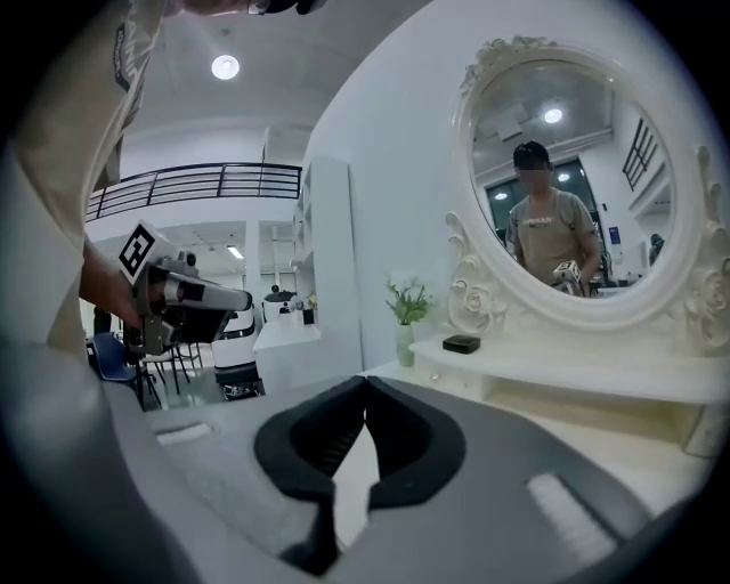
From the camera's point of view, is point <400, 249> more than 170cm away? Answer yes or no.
no
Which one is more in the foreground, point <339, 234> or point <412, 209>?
Of point <339, 234> and point <412, 209>, the shallower in depth is point <412, 209>.
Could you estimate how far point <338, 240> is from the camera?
By my estimate, point <338, 240> is 102.8cm from the camera.
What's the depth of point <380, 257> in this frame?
Point <380, 257> has a depth from the camera of 82.2cm.
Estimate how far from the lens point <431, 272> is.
The distance between the lens and point <431, 272> is 56.3cm.
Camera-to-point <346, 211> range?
The estimated depth of point <346, 211> from the camera is 105.8cm.
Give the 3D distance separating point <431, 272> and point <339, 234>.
Point <431, 272> and point <339, 234> are 67.3cm apart.
